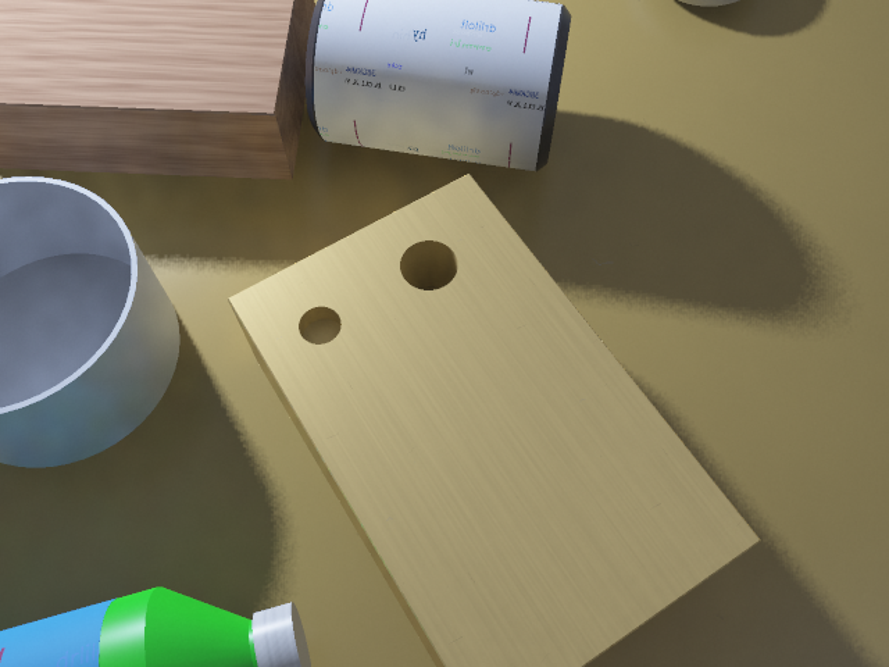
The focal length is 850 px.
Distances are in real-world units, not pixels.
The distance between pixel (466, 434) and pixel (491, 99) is 5.9 inches.
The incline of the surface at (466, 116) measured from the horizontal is 67 deg.
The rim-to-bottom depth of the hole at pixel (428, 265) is 1.4 inches.
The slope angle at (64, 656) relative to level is 23 deg.
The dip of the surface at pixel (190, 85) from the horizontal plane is 0 deg.
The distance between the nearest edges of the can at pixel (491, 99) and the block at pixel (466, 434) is 1.2 inches.
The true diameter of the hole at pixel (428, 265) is 0.9 inches.
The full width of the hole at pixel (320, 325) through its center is 0.6 inches.
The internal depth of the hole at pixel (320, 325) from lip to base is 0.4 inches.
